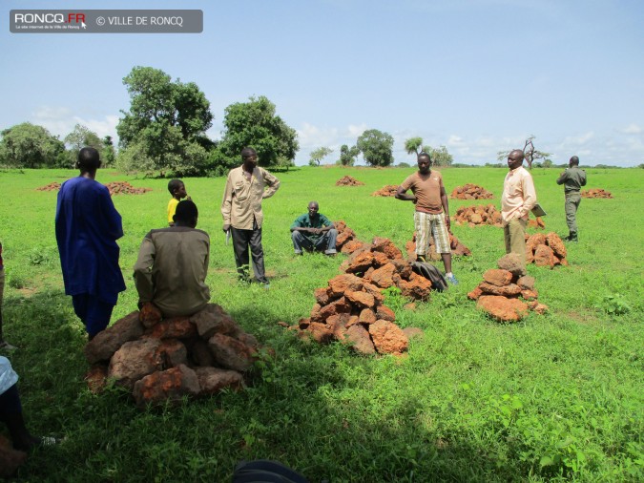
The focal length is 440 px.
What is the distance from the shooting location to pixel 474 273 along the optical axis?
7.95 metres

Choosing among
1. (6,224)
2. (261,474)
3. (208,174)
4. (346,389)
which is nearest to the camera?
(261,474)

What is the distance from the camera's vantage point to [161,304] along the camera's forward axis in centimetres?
407

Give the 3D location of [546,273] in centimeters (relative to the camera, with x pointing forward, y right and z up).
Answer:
(809, 415, -59)

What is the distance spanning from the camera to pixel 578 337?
196 inches

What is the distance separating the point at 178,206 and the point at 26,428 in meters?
2.14

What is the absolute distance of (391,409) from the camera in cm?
361

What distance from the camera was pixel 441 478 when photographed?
2887 mm

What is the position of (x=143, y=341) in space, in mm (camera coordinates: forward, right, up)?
(3830, -1563, -874)

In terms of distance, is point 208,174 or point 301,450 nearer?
point 301,450

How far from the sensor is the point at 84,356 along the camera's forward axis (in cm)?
456

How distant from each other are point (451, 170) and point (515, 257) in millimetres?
46864

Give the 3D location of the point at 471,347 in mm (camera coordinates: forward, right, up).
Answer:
(4660, 1597, -1134)

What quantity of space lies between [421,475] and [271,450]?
1.06m

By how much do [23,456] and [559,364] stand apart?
4629 mm

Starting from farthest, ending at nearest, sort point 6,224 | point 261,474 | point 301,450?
point 6,224 > point 301,450 > point 261,474

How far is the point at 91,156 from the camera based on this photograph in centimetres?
424

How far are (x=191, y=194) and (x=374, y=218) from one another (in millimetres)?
13429

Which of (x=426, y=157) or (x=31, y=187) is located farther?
(x=31, y=187)

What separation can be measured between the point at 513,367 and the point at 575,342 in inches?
43.2

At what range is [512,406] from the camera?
334 centimetres

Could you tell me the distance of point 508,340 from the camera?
4.98 m

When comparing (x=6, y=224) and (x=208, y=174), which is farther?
(x=208, y=174)
